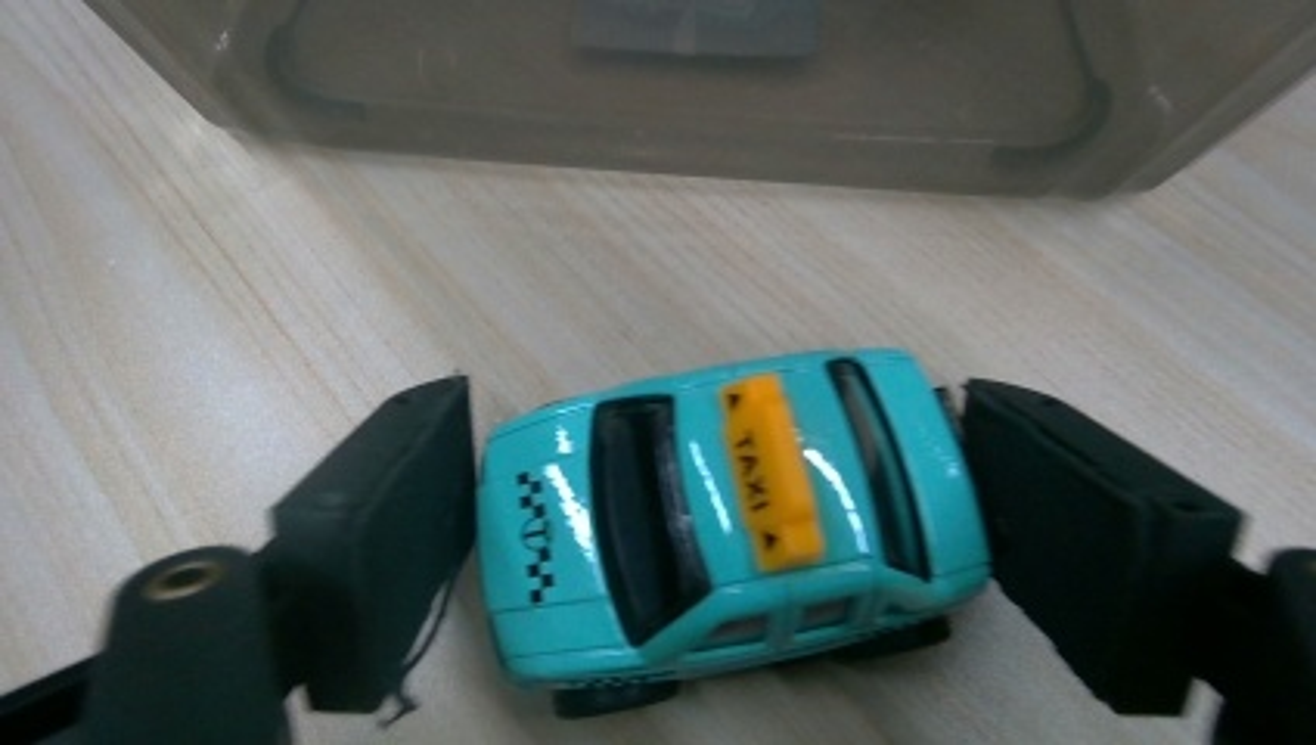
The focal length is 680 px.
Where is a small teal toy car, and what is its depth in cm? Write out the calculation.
Location: (734, 519)
Endpoints: (481, 577), (967, 473)
Size in the image = √((967 − 481)² + (577 − 473)²) = 497 px
Real size ≈ 5.6 cm
Depth = focal length × real size ÷ size in the image = 680 × 5.6 ÷ 497 = 7.7 cm
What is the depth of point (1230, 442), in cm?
11.0
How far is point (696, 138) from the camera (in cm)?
13.3
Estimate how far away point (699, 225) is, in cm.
12.7
